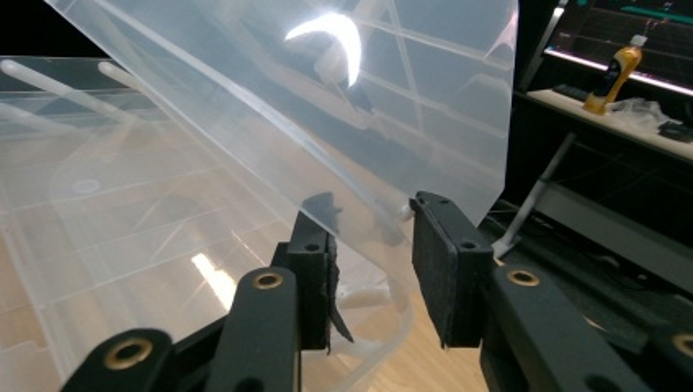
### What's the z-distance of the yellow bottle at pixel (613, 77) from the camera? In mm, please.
Around 1013 mm

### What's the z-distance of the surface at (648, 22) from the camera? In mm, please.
Around 1143 mm

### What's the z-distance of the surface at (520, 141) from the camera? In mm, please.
Around 1761 mm

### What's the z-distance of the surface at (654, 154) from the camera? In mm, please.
Around 834 mm

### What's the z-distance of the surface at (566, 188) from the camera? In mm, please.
Around 1477 mm

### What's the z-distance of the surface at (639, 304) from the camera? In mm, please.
Around 1540 mm

